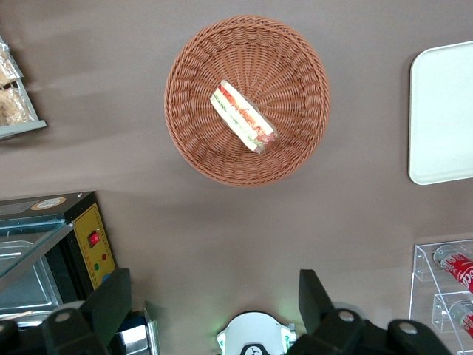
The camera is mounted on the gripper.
Prompt: Along the approach axis, how far is the sandwich ahead of the jaws? Report lengths in centimetres.
Response: 32.9 cm or so.

Prompt: need to line the fingers up with the round reddish-brown wicker basket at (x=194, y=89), which way, left or right?
Response: The answer is left.

Prompt: Tell me how much farther the gripper must advance to line up with the round reddish-brown wicker basket. Report lengths in centimetres.
Response: About 40.5 cm along the axis.

Prompt: To point the jaws dead-on at the sandwich, how much should they move horizontally and vertically in the tool frame? Report lengths in centimetres.
Response: Move the gripper 2.2 cm to the right and 10.1 cm up.

